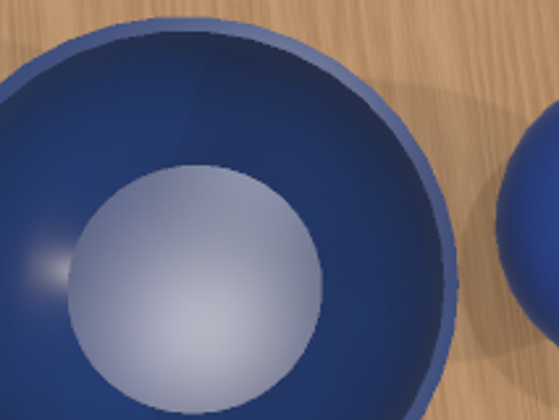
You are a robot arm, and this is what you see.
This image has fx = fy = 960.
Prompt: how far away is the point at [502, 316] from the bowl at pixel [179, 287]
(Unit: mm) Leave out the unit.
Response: 76

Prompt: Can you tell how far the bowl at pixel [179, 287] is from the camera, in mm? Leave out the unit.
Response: 217

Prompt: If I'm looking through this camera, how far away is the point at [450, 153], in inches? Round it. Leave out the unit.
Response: 9

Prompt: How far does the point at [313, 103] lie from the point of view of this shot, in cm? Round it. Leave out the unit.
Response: 21

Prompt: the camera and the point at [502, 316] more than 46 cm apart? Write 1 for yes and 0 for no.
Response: 0

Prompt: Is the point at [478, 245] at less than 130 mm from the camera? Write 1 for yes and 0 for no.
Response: 0

